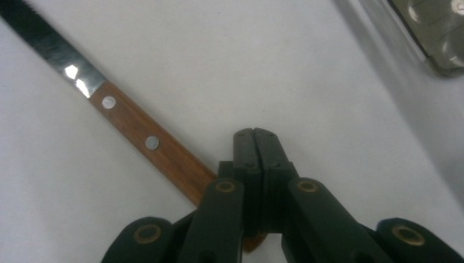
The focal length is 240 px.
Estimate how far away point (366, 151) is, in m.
0.113
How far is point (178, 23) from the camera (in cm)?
12.1
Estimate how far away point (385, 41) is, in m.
0.118
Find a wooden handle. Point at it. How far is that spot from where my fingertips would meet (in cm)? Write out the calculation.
Where the fingertips would meet: pixel (250, 145), depth ≈ 11.2 cm
Wooden handle: pixel (174, 161), depth ≈ 10.5 cm
Forward = object depth - fingertip depth = 10.5 - 11.2 = -0.7 cm
Right of the fingertips ≈ -3.4 cm
Down from the fingertips ≈ 0.7 cm
Straight-line distance = sqrt(forward^2 + right^2 + down^2) = sqrt((-0.7)^2 + (-3.4)^2 + 0.7^2) = 3.5 cm
